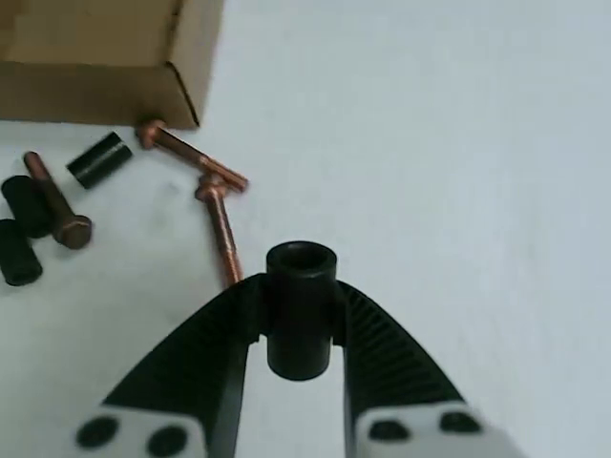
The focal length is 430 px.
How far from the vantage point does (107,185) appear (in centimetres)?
25.9

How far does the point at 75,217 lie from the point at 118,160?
0.042 meters

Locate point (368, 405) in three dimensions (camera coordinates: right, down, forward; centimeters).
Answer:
(1.0, 3.4, 8.2)

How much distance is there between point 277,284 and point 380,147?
0.169 m

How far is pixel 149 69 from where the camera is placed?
23.2cm

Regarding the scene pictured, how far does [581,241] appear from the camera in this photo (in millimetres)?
239

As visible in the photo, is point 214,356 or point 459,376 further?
point 459,376

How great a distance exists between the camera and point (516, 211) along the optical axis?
247mm

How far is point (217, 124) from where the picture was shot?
0.907 ft

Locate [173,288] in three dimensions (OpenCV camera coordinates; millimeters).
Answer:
(-76, 32, 232)

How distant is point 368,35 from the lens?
0.998 feet

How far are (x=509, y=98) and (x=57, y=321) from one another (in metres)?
0.297

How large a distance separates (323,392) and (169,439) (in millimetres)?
147

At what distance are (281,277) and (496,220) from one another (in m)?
0.171

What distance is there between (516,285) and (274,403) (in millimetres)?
139

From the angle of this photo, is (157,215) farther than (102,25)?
No

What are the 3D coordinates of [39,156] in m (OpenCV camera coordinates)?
(-0.170, -0.046, 0.267)

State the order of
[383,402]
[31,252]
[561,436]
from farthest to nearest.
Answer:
[31,252] > [561,436] > [383,402]

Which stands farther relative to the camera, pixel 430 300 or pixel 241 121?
pixel 241 121

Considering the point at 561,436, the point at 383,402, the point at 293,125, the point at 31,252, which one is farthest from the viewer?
the point at 293,125

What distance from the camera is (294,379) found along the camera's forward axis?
0.436 feet

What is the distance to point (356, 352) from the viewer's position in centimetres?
9.9

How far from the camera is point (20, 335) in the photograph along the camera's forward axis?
223 mm
